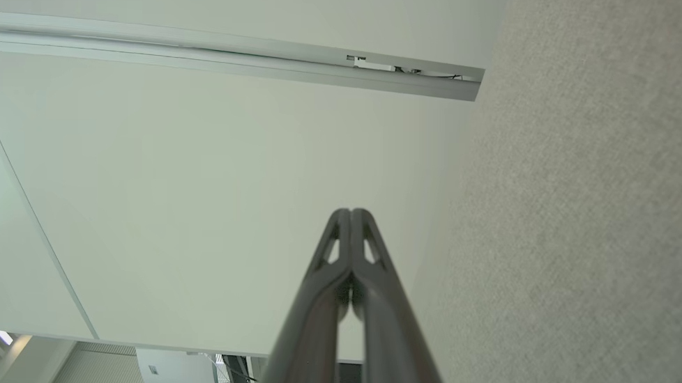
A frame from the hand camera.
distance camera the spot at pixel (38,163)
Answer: roughly 30.2 in
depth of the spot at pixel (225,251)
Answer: roughly 35.8 in
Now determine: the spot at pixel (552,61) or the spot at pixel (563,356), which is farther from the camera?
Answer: the spot at pixel (552,61)
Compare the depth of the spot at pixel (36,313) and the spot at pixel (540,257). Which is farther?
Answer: the spot at pixel (36,313)
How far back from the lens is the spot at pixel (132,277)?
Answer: roughly 38.1 in
